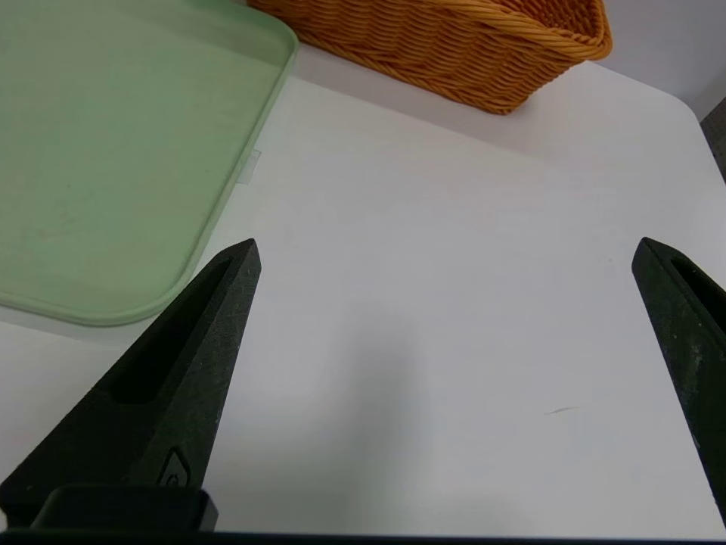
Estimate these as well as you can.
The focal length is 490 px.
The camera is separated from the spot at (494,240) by 31 cm.
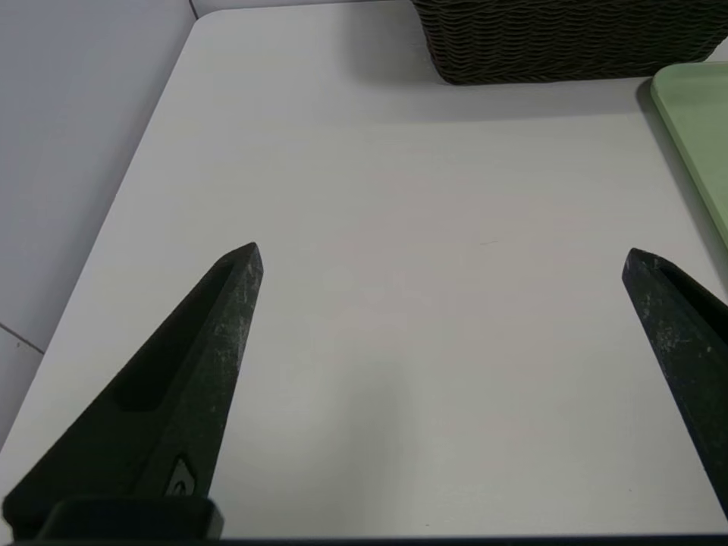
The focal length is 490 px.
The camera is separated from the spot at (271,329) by 30 cm.
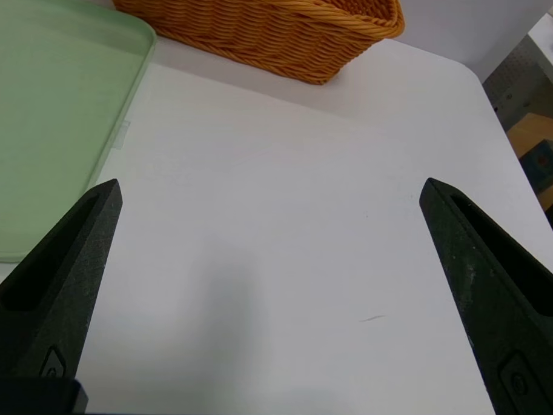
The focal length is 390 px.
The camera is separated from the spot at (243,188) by 30 cm.
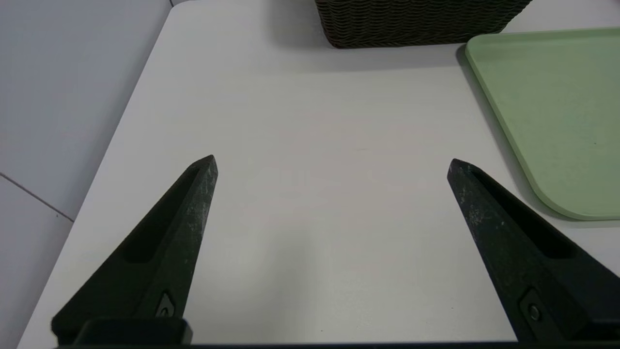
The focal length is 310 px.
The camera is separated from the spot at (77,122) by 32 cm.
